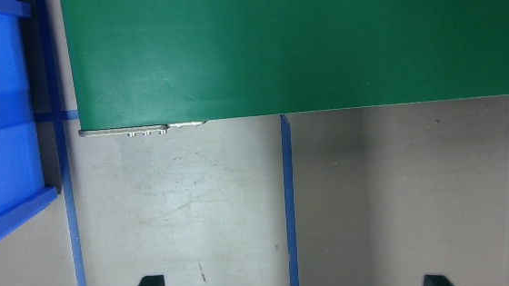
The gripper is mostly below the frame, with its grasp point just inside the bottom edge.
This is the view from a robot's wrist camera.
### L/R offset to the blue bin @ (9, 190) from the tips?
Left by 24.9 cm

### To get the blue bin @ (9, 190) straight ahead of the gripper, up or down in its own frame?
Down

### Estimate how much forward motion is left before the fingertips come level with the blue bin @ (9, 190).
22.3 cm

